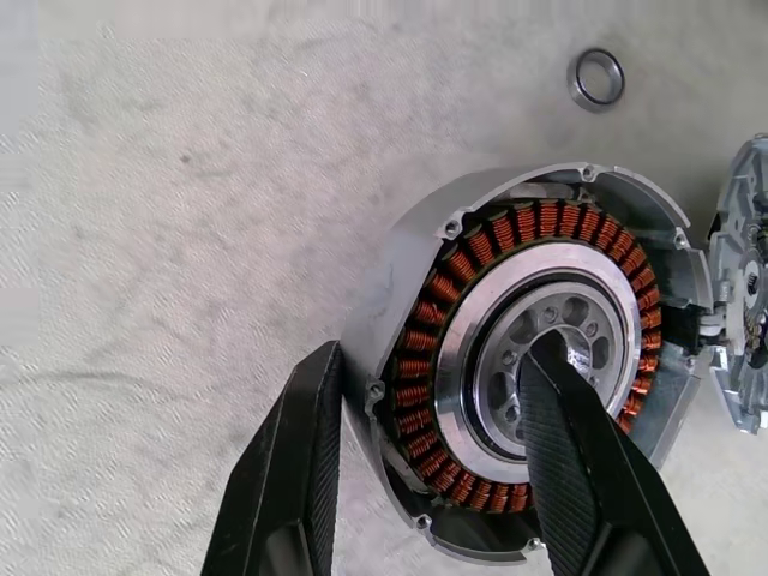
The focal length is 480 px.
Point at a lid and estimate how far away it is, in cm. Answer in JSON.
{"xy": [739, 227], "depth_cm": 13.3}
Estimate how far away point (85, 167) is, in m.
0.110
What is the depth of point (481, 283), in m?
0.093
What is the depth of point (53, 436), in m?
0.105
